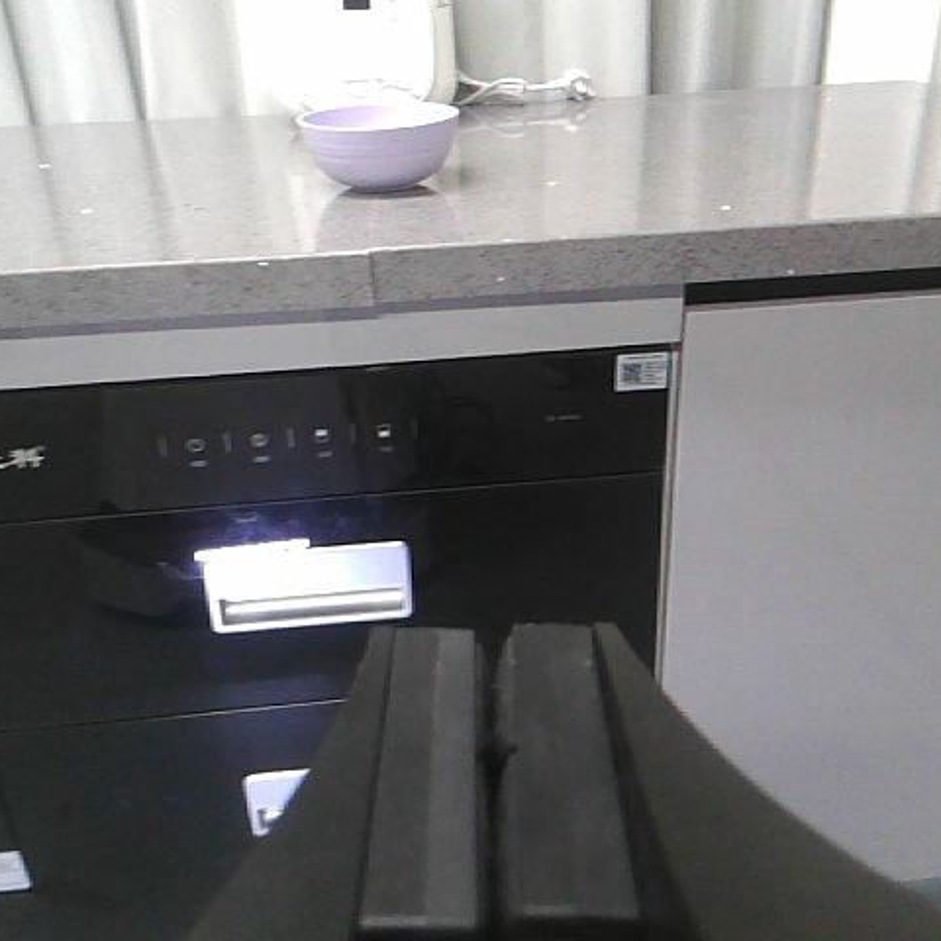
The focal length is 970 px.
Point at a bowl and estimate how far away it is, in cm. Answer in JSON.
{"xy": [377, 148], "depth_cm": 76.9}
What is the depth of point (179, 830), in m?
0.913
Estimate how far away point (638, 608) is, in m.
0.837
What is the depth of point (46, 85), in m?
1.218
